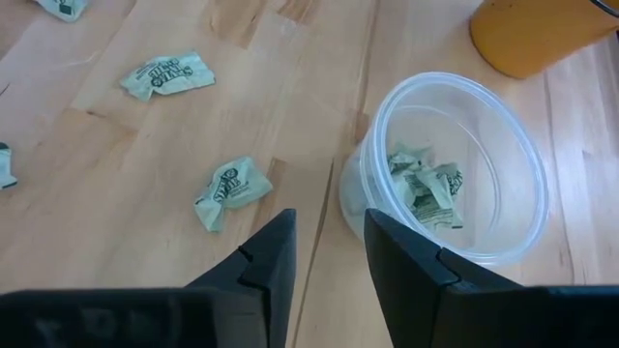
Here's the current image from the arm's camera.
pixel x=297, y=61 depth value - 10.1 in
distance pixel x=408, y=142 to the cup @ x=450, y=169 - 1.3 in
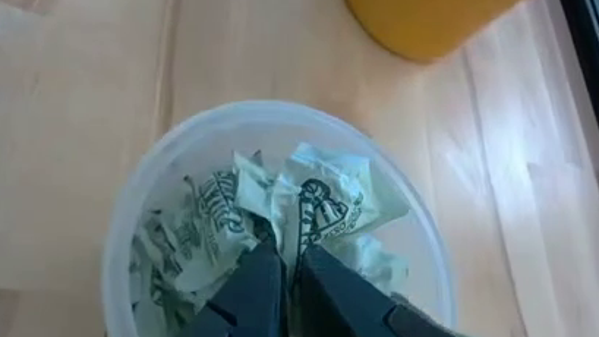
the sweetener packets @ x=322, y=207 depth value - 4.9 in
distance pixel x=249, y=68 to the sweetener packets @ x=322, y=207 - 6.0 in
